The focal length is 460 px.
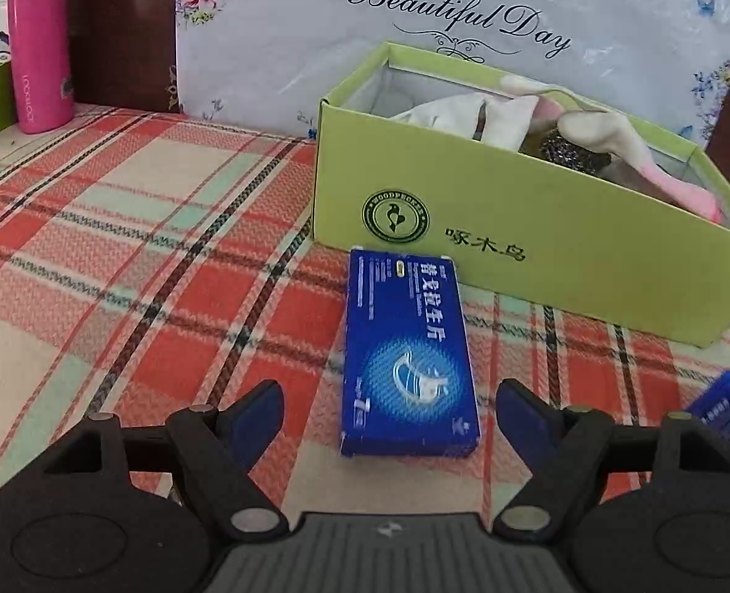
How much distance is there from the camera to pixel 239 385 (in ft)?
0.65

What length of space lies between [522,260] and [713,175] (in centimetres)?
19.6

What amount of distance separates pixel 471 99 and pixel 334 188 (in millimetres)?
102

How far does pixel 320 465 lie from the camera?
0.18 meters

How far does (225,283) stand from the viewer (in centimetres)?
23.7

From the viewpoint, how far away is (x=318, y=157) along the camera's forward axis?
22.9cm

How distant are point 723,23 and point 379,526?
420mm

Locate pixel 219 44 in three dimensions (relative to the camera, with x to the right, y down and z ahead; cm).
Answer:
(-13.0, -21.7, 34.0)

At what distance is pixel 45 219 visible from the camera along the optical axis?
25.0 cm

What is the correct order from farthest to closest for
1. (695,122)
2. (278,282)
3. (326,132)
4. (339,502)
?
(695,122), (278,282), (326,132), (339,502)

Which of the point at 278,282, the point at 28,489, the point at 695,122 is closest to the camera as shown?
the point at 28,489

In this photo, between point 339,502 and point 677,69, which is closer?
point 339,502

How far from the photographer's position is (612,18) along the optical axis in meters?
0.27

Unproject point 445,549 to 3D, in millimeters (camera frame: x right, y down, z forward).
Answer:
(11, 35, 56)

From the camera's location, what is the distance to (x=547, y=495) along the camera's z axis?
0.218ft

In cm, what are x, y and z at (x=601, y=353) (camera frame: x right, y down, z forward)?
(13.6, 3.4, 23.7)

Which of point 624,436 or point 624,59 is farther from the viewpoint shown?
point 624,59

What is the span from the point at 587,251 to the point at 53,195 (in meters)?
0.35

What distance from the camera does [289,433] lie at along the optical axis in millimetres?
185

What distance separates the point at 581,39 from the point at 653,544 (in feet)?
1.16

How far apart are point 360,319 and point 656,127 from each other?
0.29 meters

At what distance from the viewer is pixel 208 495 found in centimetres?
6.9
